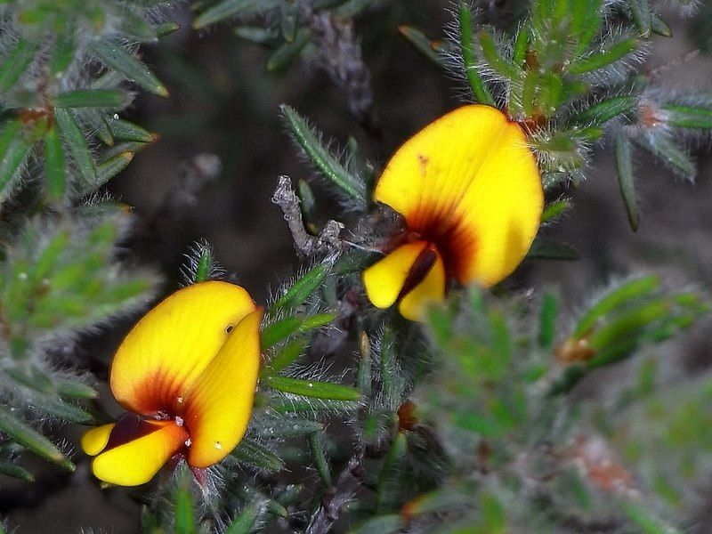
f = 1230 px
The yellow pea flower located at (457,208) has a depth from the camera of 7.4 centimeters.
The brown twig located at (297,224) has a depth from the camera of 8.0 centimeters.
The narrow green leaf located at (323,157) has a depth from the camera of 8.4 centimeters.
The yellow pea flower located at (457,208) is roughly 1.0 centimeters across.
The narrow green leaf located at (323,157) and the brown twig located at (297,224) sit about 0.6 centimeters from each other.
